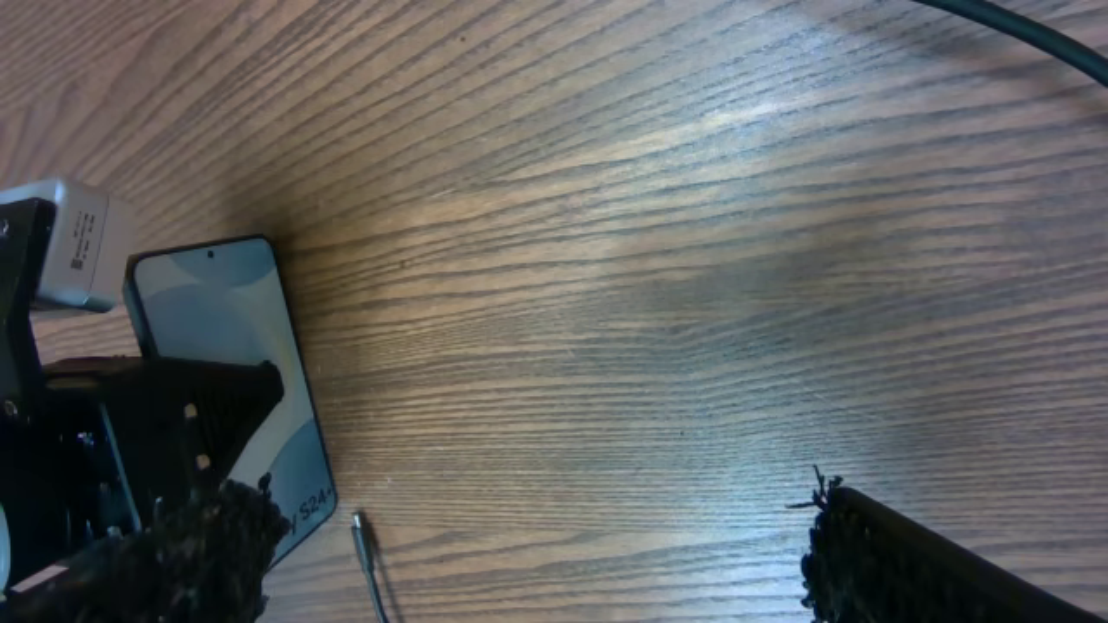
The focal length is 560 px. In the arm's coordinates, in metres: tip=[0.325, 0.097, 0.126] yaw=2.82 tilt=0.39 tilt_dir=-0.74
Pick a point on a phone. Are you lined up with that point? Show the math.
Phone: pixel (201, 291)
Spot straight below the gripper: (676, 311)
Offset right in the image: about -0.191 m
Offset up in the image: about 0.003 m
Image right, in the arm's axes = (cos(yaw), sin(yaw)) = (cos(2.82), sin(2.82)) = (-0.949, 0.316)
Image up, in the arm's axes = (-sin(yaw), cos(yaw)) = (-0.316, -0.949)
Move = offset right * image right + offset up * image up = -0.191 * (-0.949, 0.316) + 0.003 * (-0.316, -0.949) = (0.180, -0.063) m
Goal = tip + move = (0.325, 0.097) + (0.180, -0.063) = (0.505, 0.034) m
Length of the move = sqrt(0.180^2 + (-0.063)^2) = 0.191 m
Lined up (within 0.02 m)? 0.191 >= 0.02, so no
